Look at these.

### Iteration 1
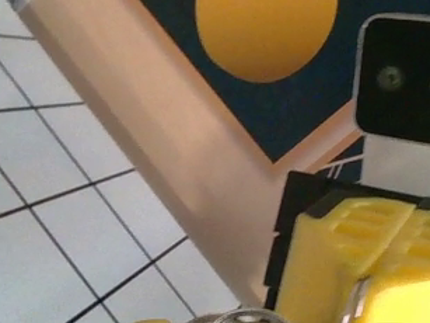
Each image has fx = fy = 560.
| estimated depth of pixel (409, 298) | 11.3 centimetres |

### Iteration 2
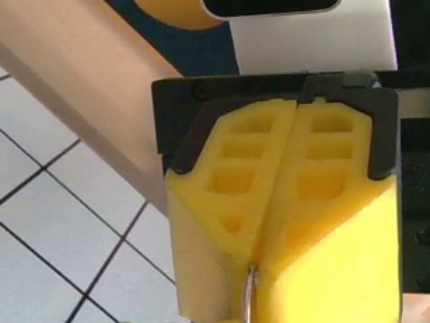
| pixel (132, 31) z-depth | 66.8 centimetres |

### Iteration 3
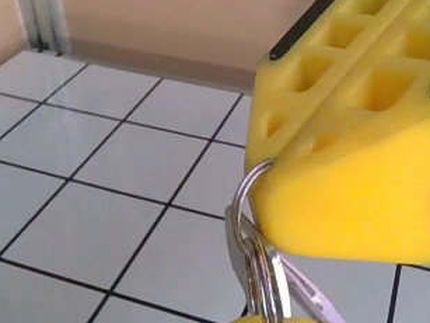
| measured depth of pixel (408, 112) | 8.9 centimetres |
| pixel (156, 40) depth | 73.7 centimetres |
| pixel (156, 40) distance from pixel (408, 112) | 67.5 centimetres |

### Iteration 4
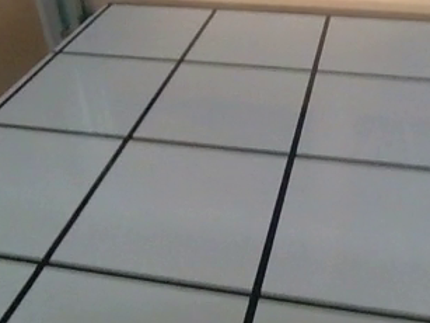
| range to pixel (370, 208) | 27.2 centimetres |
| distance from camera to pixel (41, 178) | 31.3 centimetres |
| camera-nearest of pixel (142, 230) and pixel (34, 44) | Pixel (142, 230) |
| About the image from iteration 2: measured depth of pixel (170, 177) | 12.4 centimetres |
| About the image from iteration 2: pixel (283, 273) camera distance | 9.5 centimetres |
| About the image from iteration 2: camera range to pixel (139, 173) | 71.6 centimetres |
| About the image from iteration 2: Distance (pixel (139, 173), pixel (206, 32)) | 19.6 centimetres |
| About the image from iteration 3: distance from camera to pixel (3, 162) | 54.4 centimetres |
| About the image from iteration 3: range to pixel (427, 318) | 38.7 centimetres |
